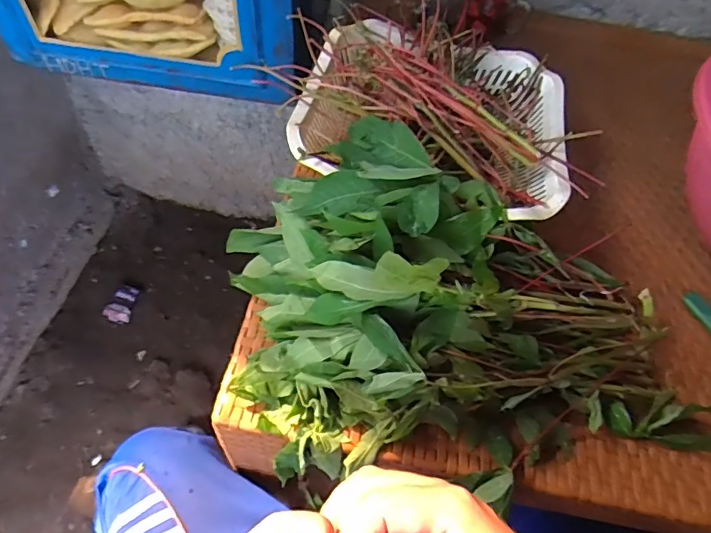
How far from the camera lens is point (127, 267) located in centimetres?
129.6

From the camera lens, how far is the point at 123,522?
46.8 cm

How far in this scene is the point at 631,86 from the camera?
29.39 inches

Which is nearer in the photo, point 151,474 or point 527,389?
point 527,389

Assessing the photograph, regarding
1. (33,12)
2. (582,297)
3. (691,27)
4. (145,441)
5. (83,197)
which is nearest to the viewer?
(582,297)

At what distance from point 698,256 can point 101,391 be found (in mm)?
1129

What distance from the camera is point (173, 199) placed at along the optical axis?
4.617 ft

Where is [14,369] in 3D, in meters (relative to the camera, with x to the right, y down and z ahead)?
(-0.740, 0.224, 1.071)

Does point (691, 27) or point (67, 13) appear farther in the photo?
point (691, 27)

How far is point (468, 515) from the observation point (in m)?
0.27

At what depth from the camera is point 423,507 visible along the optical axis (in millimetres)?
270

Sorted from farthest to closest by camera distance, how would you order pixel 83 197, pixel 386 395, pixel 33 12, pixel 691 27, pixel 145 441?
1. pixel 83 197
2. pixel 691 27
3. pixel 33 12
4. pixel 145 441
5. pixel 386 395

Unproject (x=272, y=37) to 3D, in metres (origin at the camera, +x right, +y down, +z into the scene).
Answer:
(-0.109, -0.301, 0.645)

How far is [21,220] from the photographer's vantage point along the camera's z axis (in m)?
1.08

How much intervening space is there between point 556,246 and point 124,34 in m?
0.64

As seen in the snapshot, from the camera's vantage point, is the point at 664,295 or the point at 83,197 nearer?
the point at 664,295

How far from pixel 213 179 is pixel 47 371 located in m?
0.60

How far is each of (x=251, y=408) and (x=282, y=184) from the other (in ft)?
0.79

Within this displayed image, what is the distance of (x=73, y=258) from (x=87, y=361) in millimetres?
267

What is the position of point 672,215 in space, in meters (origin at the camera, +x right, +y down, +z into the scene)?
(0.383, -0.063, 0.613)

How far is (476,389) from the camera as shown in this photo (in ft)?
1.23

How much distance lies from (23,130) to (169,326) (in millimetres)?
538

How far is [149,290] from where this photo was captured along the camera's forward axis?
1.25 metres
